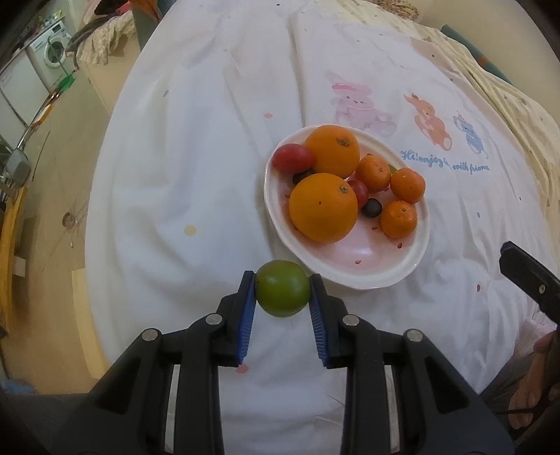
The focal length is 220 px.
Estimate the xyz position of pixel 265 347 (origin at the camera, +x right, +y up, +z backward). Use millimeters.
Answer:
(-13, -104, -162)

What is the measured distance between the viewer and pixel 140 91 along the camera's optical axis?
0.690 feet

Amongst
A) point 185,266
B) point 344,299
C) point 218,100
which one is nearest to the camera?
point 185,266

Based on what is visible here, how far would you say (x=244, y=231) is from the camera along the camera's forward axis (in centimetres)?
18.8

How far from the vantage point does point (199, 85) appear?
0.759ft

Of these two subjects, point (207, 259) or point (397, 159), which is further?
point (397, 159)

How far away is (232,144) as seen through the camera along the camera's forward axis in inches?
8.68

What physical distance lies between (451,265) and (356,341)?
0.826 feet

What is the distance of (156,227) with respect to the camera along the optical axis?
162 millimetres

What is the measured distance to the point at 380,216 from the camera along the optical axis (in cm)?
22.0

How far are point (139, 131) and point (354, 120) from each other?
29.1 centimetres

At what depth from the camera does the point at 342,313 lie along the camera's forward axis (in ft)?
0.277

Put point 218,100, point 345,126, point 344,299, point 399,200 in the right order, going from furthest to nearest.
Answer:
point 345,126
point 218,100
point 399,200
point 344,299

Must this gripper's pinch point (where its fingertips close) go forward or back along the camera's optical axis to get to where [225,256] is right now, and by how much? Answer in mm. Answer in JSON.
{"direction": "forward", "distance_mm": 45}

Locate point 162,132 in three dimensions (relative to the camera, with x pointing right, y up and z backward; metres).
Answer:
(-0.127, 0.098, -0.191)

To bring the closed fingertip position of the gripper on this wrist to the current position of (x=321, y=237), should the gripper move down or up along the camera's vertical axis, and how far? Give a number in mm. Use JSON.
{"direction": "up", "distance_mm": 24}

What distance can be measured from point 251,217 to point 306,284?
0.331ft

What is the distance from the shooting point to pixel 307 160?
8.01 inches

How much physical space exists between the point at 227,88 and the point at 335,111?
6.23 inches

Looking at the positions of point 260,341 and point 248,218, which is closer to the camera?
point 260,341

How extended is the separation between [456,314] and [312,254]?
21.3 cm

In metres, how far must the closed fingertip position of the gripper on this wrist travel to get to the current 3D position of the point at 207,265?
0.070

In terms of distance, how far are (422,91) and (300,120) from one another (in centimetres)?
35.9

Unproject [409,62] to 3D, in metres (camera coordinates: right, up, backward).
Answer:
(0.362, 0.459, -0.398)

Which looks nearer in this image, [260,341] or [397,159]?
[260,341]

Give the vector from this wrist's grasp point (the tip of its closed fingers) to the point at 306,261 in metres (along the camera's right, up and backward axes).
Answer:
(0.021, 0.004, -0.046)

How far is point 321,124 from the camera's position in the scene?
25.8 centimetres
